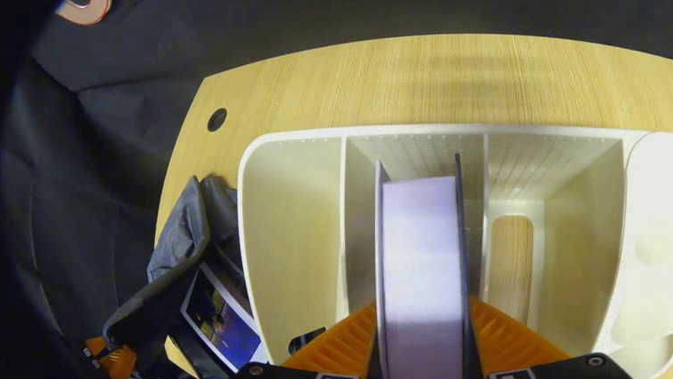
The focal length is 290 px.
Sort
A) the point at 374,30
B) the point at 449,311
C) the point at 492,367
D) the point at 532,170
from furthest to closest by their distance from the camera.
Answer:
the point at 374,30 → the point at 532,170 → the point at 449,311 → the point at 492,367

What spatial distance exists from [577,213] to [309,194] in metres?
0.243

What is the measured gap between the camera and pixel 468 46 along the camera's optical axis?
337 millimetres

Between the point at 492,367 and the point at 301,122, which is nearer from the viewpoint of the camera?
the point at 492,367

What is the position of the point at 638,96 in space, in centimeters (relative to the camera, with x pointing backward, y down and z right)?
(-19.9, -15.1, 39.5)

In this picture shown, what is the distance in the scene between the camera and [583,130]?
0.104 m

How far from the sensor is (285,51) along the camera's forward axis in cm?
47.6

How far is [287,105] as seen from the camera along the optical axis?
1.499ft

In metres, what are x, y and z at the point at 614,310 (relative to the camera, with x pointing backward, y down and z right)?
(-0.088, 0.082, 0.148)

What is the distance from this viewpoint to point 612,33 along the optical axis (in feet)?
0.634

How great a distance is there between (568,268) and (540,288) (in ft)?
0.213

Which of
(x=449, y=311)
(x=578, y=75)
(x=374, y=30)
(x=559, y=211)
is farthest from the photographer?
(x=374, y=30)

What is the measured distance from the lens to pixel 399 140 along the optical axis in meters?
0.156

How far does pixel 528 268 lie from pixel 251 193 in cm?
27.3

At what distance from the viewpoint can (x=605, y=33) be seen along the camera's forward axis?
202 mm

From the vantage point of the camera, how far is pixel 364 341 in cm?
10.5

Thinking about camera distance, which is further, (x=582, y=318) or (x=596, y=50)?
(x=596, y=50)

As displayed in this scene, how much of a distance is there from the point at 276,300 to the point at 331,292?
10.4 cm

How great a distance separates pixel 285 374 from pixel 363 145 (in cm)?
14.2

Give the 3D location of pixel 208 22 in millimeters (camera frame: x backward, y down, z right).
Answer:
(-369, -304, -243)

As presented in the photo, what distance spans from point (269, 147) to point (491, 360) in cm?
18.8

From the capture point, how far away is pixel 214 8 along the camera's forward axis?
0.331 metres

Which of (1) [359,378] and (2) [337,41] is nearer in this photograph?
(1) [359,378]
